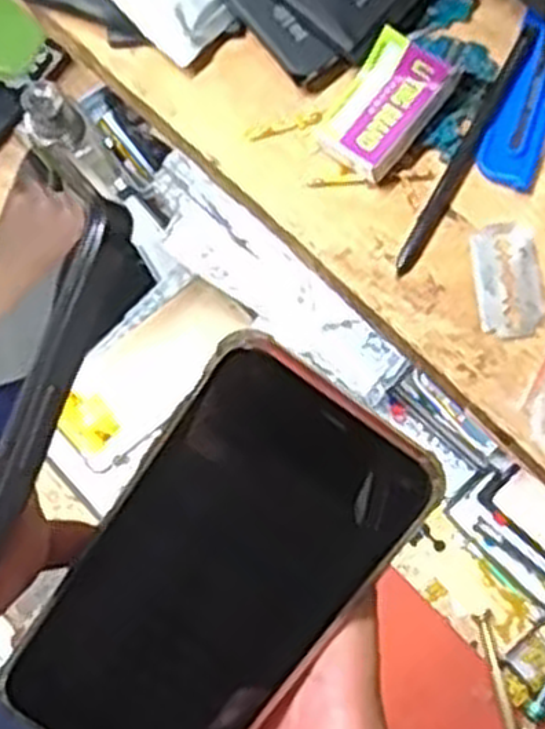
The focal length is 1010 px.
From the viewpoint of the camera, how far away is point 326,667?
0.305 m

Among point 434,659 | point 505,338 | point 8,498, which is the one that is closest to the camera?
point 8,498

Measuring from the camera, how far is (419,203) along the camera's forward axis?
0.364 meters

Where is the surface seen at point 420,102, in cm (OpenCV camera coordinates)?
(5.2, -9.0, 35.9)

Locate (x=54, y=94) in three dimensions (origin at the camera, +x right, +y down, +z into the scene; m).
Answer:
(-0.145, -0.179, 0.718)

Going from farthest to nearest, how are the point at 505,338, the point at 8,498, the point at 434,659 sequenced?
the point at 434,659 > the point at 505,338 > the point at 8,498

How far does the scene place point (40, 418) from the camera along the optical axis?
8.09 inches

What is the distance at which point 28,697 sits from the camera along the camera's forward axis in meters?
0.325

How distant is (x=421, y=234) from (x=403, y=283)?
0.019 meters

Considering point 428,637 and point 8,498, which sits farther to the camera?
point 428,637

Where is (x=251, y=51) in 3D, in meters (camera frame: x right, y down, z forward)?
(-0.007, -0.115, 0.392)

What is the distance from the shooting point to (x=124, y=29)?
395 millimetres

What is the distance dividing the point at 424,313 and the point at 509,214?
4.8 cm

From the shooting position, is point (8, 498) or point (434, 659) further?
point (434, 659)

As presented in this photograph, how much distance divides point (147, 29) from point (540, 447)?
0.208m

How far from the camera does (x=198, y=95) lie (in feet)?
1.271

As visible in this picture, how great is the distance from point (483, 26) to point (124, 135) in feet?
1.632

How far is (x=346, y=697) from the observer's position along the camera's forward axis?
296 millimetres

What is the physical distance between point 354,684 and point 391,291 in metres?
0.136

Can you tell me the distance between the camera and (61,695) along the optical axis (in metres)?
0.325

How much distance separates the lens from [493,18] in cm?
38.3

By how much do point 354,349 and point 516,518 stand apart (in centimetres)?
16.4
